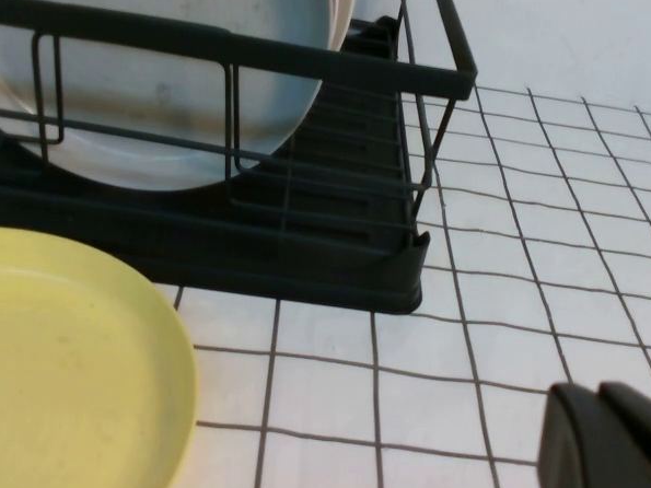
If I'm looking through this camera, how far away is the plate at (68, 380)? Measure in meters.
About 0.290 m
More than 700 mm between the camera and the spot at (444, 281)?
No
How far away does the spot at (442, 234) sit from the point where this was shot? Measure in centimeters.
About 41.6 cm
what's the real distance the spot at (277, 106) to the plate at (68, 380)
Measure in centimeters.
About 16.2 cm
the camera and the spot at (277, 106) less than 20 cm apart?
No
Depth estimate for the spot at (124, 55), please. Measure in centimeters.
About 32.4 cm
